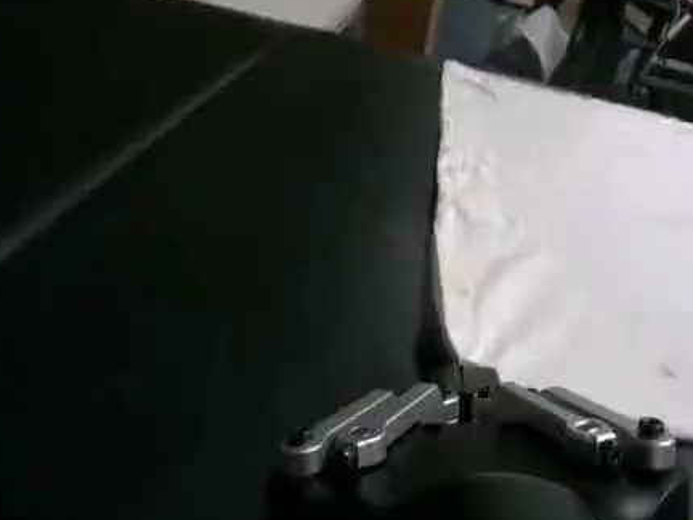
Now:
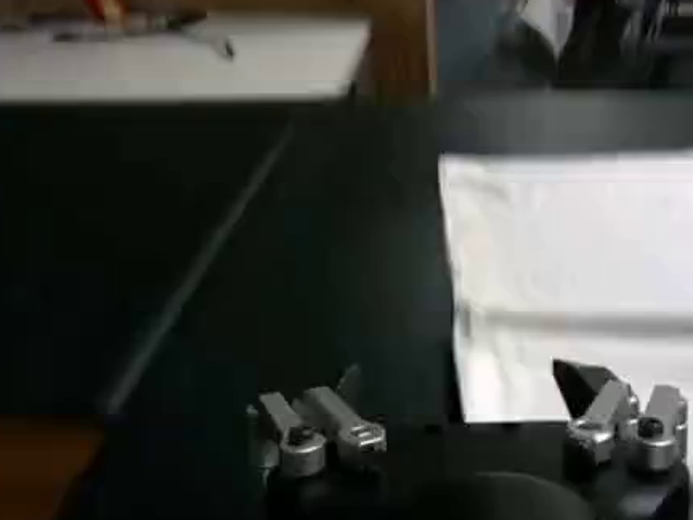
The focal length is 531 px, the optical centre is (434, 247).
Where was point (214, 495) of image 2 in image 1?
[43, 460]
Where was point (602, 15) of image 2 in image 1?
[605, 40]
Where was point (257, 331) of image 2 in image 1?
[169, 252]
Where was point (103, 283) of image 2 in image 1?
out of view
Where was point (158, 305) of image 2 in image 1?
[42, 193]
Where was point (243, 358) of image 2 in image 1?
[140, 281]
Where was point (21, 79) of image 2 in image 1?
out of view
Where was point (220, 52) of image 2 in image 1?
out of view
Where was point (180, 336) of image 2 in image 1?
[61, 236]
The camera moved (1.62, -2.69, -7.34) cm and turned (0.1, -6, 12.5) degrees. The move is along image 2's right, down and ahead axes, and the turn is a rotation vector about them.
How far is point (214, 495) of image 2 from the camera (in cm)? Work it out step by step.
In image 1: (43, 460)
Lens distortion: small
Without the rotation = (43, 460) rotated by (-0.1, 6, -12.5) degrees = (173, 517)
Parallax in x = 173 - 214 = -41 px
Pixels from centre = 173 - 434 = -261 px
Depth = (focal length × move right - pixels from centre × move ahead) / parallax = (531 × 1.62 - (-261) × (-7.34)) / (-41) = (860.22 - 1915.74) / (-41) = -1055.52 / (-41) = 25.7 cm
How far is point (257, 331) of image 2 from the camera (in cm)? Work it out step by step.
In image 1: (169, 252)
Lens distortion: small
Without the rotation = (169, 252) rotated by (-0.1, 6, -12.5) degrees = (242, 302)
Parallax in y = 302 - 331 = -29 px
Pixels from centre = 302 - 247 = 55 px
Depth = (focal length × move down - pixels from centre × move ahead) / parallax = (531 × (-2.69) - 55 × (-7.34)) / (-29) = (-1428.39 - (-403.7)) / (-29) = -1024.69 / (-29) = 35.3 cm
